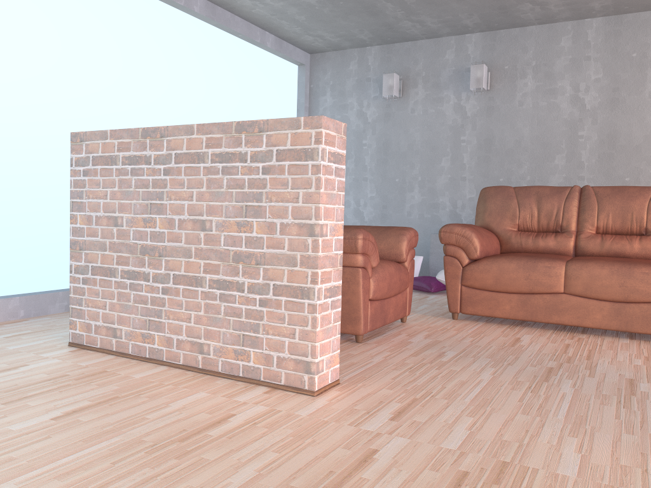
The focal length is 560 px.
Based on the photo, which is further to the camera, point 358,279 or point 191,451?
point 358,279

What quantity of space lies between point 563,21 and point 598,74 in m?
0.58

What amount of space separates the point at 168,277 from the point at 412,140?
12.5 ft

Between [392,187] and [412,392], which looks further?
[392,187]

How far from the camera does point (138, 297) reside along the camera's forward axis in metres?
2.57

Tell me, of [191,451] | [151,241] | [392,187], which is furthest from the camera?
[392,187]

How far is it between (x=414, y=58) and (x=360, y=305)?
3.57 metres

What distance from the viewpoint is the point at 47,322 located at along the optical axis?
336 cm

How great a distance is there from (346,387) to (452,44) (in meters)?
4.28

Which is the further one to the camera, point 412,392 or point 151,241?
point 151,241

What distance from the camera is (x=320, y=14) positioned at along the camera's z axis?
5030mm

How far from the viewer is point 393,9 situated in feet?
15.9

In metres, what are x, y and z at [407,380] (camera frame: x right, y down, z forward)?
(0.35, 0.58, 2.39)

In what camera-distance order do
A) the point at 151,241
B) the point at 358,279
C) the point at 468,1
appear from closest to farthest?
1. the point at 151,241
2. the point at 358,279
3. the point at 468,1

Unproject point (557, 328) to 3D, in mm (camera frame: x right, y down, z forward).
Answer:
(1491, 546, 3627)

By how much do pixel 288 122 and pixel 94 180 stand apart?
3.63ft

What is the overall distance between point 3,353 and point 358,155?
13.6 ft

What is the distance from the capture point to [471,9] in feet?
15.8

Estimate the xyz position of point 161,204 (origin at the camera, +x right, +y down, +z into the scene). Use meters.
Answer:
(-0.72, -0.18, 2.49)

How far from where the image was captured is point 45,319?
11.3 ft

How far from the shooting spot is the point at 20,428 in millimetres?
1748

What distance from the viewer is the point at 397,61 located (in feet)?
19.0

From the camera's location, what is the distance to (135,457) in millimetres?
1566
